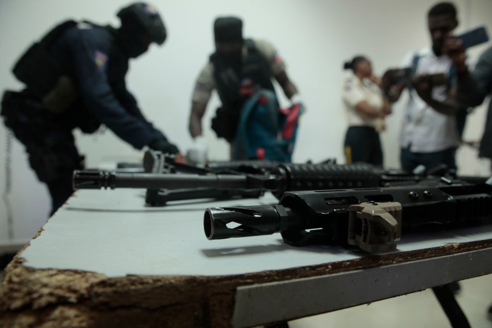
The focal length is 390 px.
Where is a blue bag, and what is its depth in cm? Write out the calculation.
Location: (267, 128)
Endpoints: (255, 158), (274, 93)
Span in the image = √((274 - 255)² + (158 - 93)²) = 68 px
Physical span ≈ 36.3 cm
Distance = focal length · physical span / span in the image = 390 · 36.3 / 68 = 208.2 cm
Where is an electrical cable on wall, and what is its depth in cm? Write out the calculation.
Location: (8, 184)
Endpoints: (8, 129), (10, 240)
Span in the image = √((10 - 8)² + (240 - 129)²) = 111 px
Physical span ≈ 58.1 cm
Distance = focal length · physical span / span in the image = 390 · 58.1 / 111 = 204.1 cm
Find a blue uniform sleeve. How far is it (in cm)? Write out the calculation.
Location: (104, 93)
Endpoints: (74, 31), (141, 147)
Span in the image = √((141 - 74)² + (147 - 31)²) = 134 px
Physical span ≈ 57.7 cm
Distance = focal length · physical span / span in the image = 390 · 57.7 / 134 = 167.9 cm
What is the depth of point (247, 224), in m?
0.781
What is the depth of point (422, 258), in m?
0.828
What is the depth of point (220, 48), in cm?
222.6
